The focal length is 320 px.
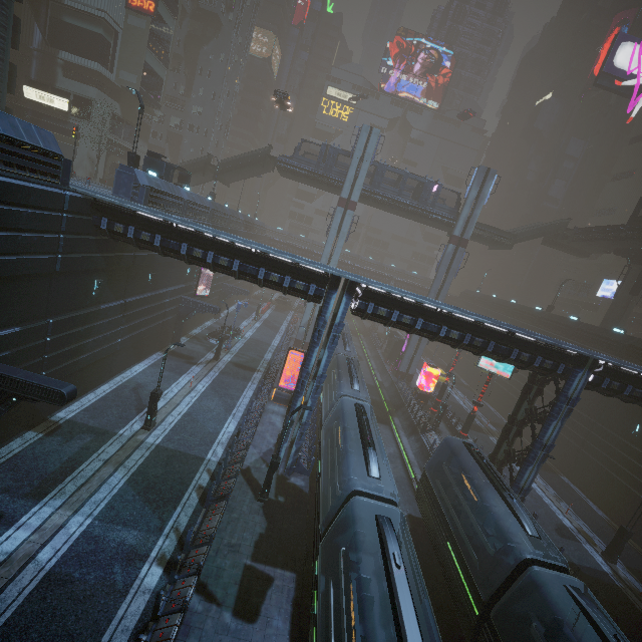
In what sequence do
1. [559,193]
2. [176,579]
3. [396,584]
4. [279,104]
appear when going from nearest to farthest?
[396,584] < [176,579] < [279,104] < [559,193]

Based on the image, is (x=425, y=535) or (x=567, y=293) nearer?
(x=425, y=535)

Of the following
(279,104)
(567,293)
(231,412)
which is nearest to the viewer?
(231,412)

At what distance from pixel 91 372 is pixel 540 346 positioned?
26.0 metres

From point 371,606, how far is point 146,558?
875cm

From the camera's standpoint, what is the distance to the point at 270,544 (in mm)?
14391

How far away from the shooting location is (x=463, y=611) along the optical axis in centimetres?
1354

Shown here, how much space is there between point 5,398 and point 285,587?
13.3m

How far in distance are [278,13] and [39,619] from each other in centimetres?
10489

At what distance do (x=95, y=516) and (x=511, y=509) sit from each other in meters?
17.6

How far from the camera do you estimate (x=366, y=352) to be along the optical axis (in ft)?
169

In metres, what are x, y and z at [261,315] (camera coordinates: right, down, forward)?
(-9.55, -0.88, 51.34)

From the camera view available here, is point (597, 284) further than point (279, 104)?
Yes

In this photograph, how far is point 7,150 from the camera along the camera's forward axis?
11.7 m

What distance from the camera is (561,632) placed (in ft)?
34.2

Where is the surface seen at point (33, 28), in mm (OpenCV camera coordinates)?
(-32259, -32822, 36031)

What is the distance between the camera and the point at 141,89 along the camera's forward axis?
40688 mm

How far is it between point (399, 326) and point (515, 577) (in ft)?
36.3

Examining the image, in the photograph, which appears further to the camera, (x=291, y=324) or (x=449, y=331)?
(x=291, y=324)

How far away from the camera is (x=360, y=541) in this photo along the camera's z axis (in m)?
11.1

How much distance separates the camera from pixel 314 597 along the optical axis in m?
11.4

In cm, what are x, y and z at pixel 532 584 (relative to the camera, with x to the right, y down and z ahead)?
(765, 954, 1162)

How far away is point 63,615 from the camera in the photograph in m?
9.98
